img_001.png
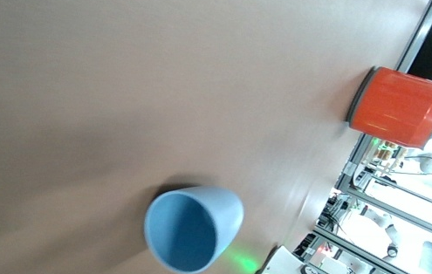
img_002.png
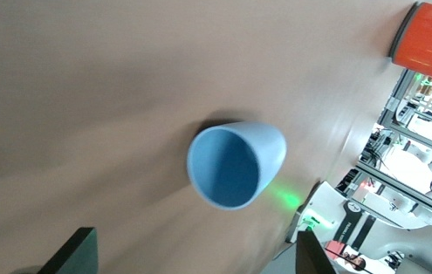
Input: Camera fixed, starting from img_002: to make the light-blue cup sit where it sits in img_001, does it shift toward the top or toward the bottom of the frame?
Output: toward the bottom
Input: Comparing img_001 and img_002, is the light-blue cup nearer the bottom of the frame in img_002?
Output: no
